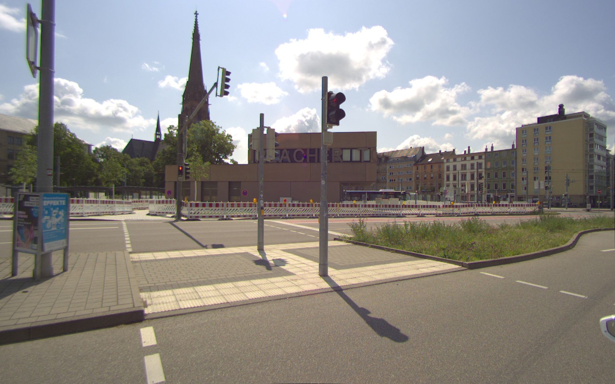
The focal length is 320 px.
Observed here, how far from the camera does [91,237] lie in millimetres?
9515

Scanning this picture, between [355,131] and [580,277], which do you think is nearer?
[580,277]

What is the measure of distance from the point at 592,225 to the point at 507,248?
11608 mm

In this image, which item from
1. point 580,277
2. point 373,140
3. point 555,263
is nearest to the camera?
point 580,277

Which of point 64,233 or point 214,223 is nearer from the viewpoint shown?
point 64,233

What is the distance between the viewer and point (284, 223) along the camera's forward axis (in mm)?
15138

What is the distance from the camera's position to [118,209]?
80.5 feet

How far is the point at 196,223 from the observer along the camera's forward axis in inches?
567

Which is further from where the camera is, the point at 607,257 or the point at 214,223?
the point at 214,223

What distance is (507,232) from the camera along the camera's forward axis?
11516 millimetres

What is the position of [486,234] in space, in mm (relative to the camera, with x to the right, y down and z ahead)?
(5973, 1319, 10674)

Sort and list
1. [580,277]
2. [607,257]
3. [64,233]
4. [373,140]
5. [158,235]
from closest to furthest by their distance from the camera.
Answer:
[64,233]
[580,277]
[607,257]
[158,235]
[373,140]

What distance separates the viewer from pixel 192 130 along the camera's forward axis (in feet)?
254

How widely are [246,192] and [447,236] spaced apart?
2499cm

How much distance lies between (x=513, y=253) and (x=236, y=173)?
2787 cm

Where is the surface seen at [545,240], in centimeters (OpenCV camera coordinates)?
(708, 134, 946)

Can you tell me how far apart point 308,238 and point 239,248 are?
3.09 meters

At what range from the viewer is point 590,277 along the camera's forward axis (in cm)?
599

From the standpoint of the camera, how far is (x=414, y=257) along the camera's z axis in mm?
7468

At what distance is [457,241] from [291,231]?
594 cm

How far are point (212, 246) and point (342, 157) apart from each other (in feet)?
77.8

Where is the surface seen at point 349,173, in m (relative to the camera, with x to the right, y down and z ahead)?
(3.91, -1.97, 30.74)

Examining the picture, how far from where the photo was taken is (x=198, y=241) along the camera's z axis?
937cm
